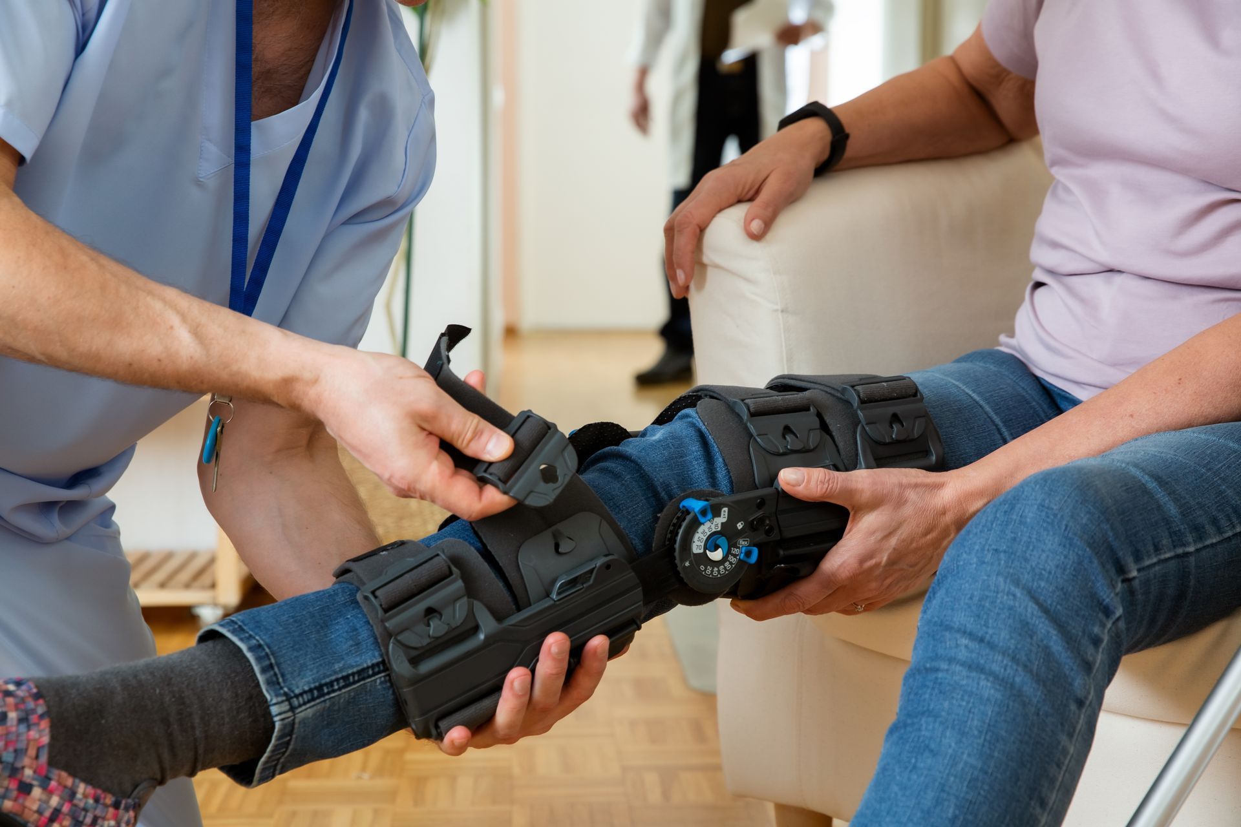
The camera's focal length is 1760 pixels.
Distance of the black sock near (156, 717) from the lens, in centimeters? 122.1
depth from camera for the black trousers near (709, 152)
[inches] 182.4
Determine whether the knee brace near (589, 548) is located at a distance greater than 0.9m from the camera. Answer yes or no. Yes.
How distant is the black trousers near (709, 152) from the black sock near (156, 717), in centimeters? 357.2
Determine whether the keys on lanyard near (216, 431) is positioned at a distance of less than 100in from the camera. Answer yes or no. Yes.
